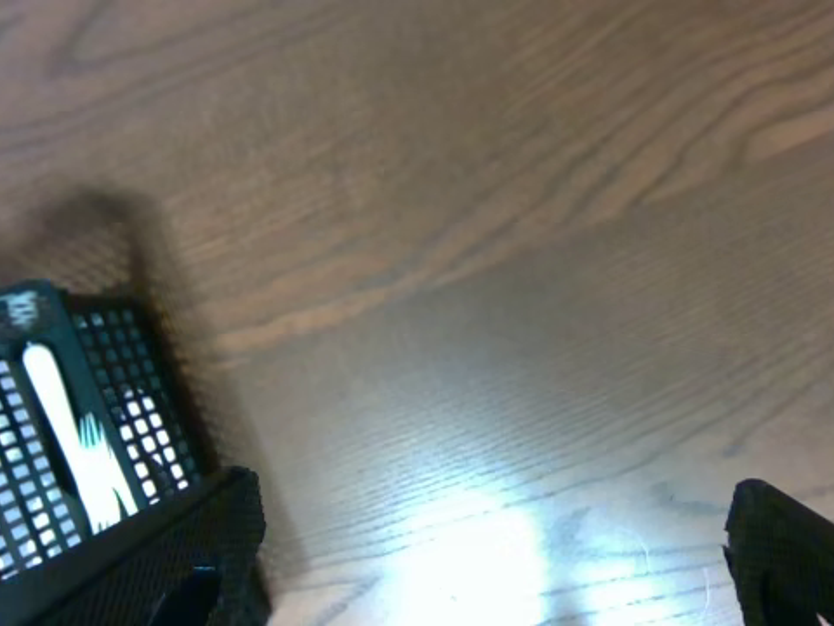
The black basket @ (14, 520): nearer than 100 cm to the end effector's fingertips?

yes

